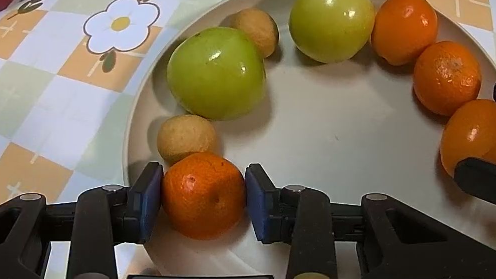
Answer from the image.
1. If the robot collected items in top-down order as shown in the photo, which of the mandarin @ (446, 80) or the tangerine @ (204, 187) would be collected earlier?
the mandarin
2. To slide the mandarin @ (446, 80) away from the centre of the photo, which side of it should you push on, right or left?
left
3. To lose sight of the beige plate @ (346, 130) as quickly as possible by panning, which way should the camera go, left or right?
left
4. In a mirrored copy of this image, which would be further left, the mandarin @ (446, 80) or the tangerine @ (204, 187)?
the mandarin
